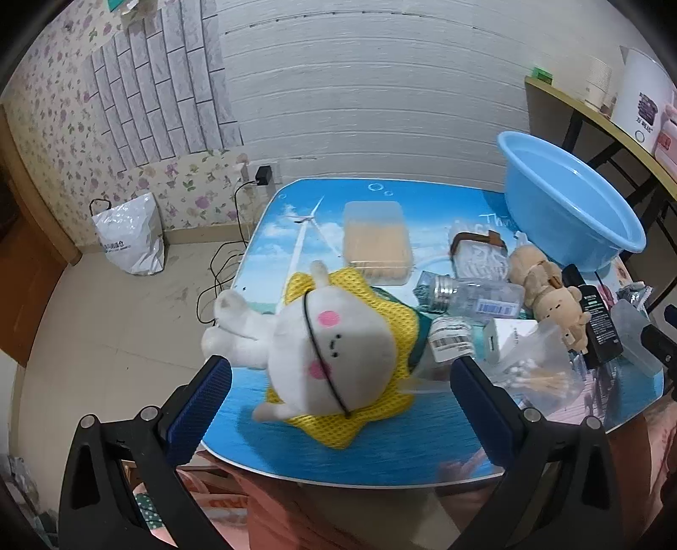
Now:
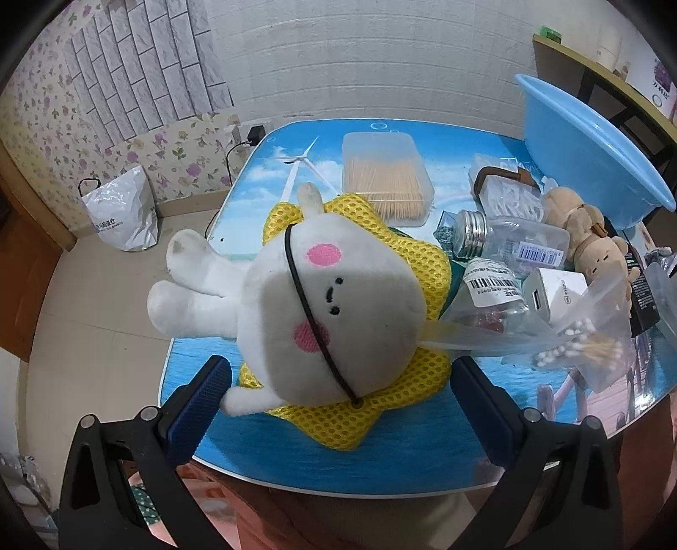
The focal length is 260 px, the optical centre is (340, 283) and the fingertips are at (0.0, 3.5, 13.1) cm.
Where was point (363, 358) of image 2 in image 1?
[353, 385]
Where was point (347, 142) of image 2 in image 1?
[348, 209]
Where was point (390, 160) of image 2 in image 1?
[382, 226]
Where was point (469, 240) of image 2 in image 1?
[437, 298]
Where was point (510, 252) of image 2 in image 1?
[471, 307]
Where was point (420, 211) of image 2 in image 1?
[403, 273]
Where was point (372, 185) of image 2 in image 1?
[365, 250]
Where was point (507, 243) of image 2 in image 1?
[468, 300]
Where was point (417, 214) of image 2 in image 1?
[401, 276]
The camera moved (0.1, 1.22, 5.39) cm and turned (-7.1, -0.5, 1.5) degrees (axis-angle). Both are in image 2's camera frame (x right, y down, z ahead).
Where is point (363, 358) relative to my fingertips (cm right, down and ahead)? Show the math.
In image 1: (353, 385)
Lens distortion: too large to triangulate
Depth by eye ≈ 9.2 cm
Right of the camera = (x - centre x) * depth / focal length = (363 - 340) * 9.2 / 260 = 0.8 cm
Down from the camera = (y - centre y) * depth / focal length = (358 - 283) * 9.2 / 260 = 2.7 cm
From the fingertips = (right, down, depth) - fingertips = (0.8, 2.7, 9.2) - (0.0, 3.5, 13.1) = (0.8, -0.8, -3.9) cm
Would closing now pinch that exact spot? maybe
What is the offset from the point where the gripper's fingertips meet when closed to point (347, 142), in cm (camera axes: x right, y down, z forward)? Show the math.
In image 1: (348, 209)
Lens distortion: too large to triangulate
Depth by eye ≈ 19.1 cm
Right of the camera ≈ 0.5 cm
Down from the camera ≈ -11.6 cm
From the fingertips = (right, down, depth) - fingertips = (0.5, -11.6, 19.1) - (0.0, 3.5, 13.1) = (0.5, -15.1, 6.0) cm
Would closing now pinch that exact spot? no
